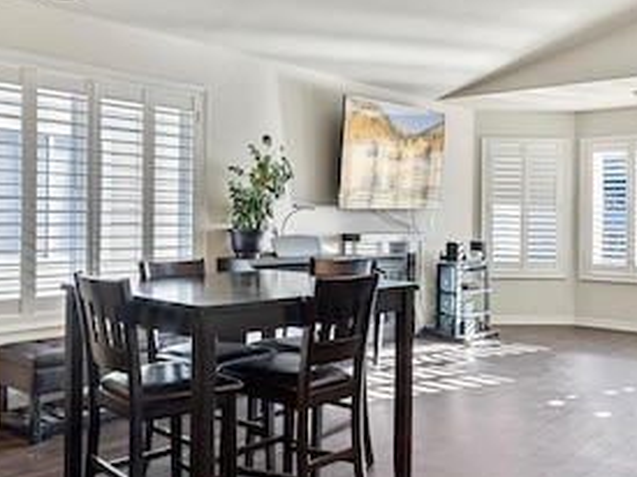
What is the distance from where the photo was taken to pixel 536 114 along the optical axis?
8.73m

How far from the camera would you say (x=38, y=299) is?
4299mm

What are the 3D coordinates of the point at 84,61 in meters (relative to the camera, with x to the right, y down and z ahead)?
(-1.47, -1.11, 4.47)

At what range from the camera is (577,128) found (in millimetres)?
8789

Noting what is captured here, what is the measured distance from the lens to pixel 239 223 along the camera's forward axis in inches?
212

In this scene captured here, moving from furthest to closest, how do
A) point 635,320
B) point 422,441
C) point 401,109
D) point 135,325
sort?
point 635,320, point 401,109, point 422,441, point 135,325

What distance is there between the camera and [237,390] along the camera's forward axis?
2717 millimetres

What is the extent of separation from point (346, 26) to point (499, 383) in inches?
112

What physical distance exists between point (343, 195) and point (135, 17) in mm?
2569

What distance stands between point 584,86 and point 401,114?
5.65 feet

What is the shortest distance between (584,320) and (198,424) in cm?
717

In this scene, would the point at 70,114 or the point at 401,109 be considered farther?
the point at 401,109

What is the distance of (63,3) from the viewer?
4.29 m

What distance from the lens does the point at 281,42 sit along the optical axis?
550 centimetres

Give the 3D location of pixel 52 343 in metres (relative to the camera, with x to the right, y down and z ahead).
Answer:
(-1.56, 0.62, 4.18)

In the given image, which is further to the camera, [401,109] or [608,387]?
[401,109]

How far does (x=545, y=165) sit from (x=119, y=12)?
18.9 feet

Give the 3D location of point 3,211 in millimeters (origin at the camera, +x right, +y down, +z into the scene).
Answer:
(-1813, -153, 4064)

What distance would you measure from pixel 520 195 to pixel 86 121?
18.6ft

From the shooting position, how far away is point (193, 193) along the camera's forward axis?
5263 millimetres

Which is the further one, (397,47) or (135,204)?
(397,47)

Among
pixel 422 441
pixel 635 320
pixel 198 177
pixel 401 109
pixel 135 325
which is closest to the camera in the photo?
pixel 135 325

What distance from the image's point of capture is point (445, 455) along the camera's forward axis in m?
3.91
